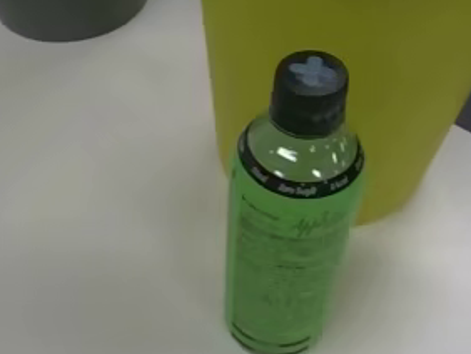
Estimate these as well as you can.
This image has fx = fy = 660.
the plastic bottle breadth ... 5.8 centimeters.
